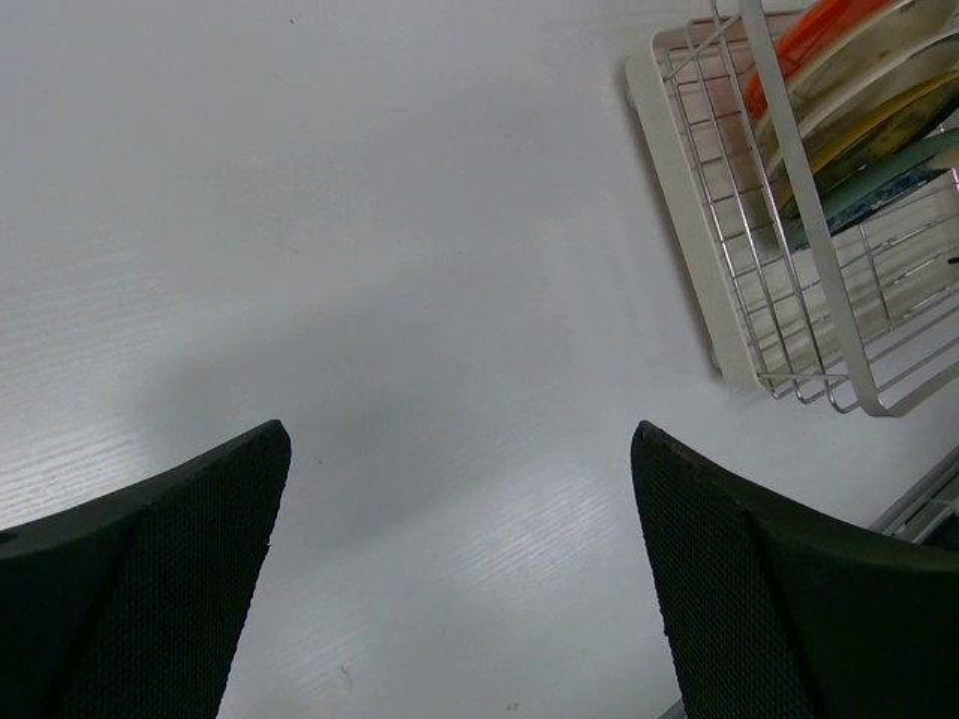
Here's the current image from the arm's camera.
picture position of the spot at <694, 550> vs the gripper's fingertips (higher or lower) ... lower
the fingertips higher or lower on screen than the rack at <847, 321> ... lower
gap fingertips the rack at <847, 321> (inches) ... 12.9
